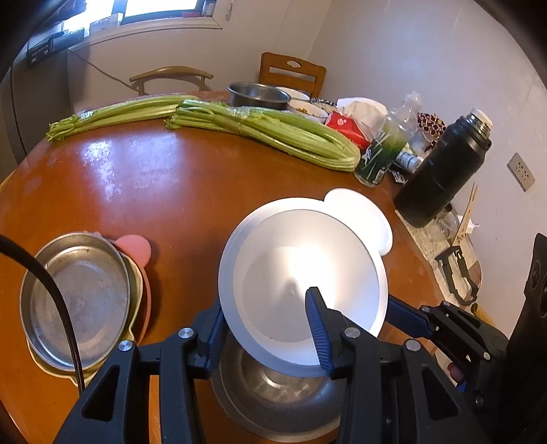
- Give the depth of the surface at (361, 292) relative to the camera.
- Estimated at 0.135 m.
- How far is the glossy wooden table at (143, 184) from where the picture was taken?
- Estimated at 0.261 m.
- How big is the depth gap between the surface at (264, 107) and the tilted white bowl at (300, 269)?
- Roughly 0.261 m farther from the camera.
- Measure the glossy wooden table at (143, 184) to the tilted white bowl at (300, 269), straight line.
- I'd say 0.257 m.
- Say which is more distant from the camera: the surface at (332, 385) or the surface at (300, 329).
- The surface at (332, 385), it's more distant.
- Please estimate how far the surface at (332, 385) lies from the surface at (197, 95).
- 0.731 m or so.
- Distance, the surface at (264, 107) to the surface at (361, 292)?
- 0.451 m
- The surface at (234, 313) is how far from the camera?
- 0.096 m or so.
